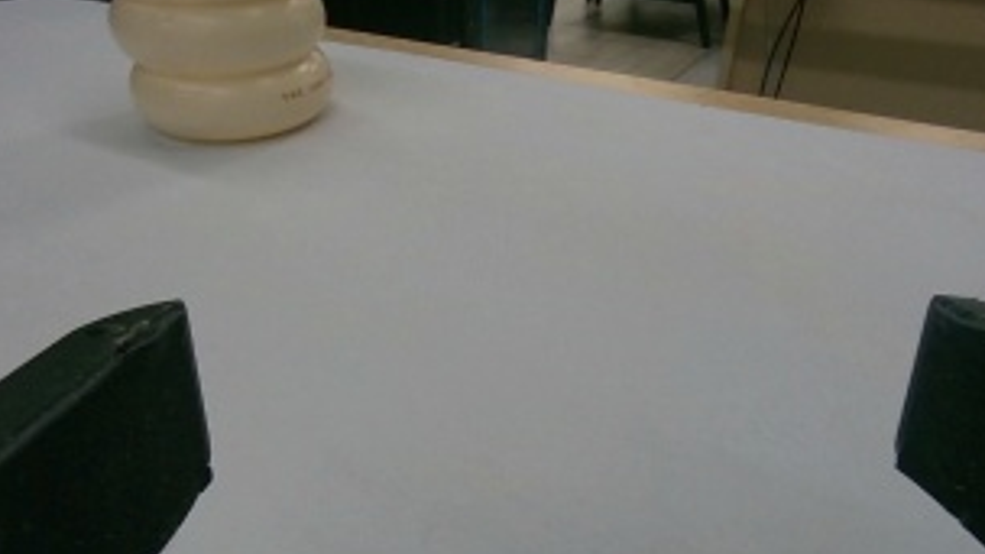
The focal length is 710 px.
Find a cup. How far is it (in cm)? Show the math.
Location: (221, 46)
Edge pixels: (121, 45), (319, 45)
Size in the image = 319 − 121 = 198 px
Physical size ≈ 9.2 cm
Depth = focal length × physical size / size in the image = 710 × 9.2 / 198 = 33.0 cm
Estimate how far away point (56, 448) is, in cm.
6.2
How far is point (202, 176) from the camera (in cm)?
32.5
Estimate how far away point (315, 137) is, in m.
0.36
